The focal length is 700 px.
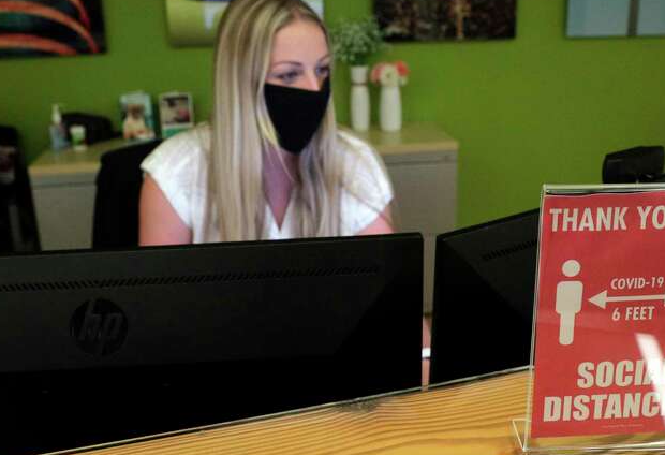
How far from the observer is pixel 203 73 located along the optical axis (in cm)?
320

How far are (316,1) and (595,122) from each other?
1.53 m

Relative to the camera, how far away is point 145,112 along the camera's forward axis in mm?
3087

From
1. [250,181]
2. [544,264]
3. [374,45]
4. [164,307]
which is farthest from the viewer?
[374,45]

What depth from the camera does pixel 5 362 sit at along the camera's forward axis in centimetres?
68

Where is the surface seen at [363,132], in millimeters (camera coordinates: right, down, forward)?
(139, -431, 3172)

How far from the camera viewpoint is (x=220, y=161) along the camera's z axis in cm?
150

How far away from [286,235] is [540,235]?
3.53 feet

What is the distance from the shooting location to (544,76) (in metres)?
3.39

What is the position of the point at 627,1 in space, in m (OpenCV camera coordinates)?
(1.40, -1.07, 3.29)

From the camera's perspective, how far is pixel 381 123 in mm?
3195

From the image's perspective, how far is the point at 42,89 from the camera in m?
3.11

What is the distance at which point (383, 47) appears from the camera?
3175 mm

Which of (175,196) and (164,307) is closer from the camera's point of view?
(164,307)

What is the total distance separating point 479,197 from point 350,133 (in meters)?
1.93

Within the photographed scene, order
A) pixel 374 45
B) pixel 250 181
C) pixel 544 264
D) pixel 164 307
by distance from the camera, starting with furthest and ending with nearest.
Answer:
pixel 374 45
pixel 250 181
pixel 164 307
pixel 544 264

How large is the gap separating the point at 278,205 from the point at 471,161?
207 cm

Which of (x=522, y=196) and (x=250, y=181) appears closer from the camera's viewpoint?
(x=250, y=181)

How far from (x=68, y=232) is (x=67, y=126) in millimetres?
520

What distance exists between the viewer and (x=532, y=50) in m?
3.35

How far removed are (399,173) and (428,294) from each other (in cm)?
203

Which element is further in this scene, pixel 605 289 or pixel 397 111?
pixel 397 111

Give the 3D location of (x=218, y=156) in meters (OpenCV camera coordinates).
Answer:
(-0.24, -0.15, 1.50)
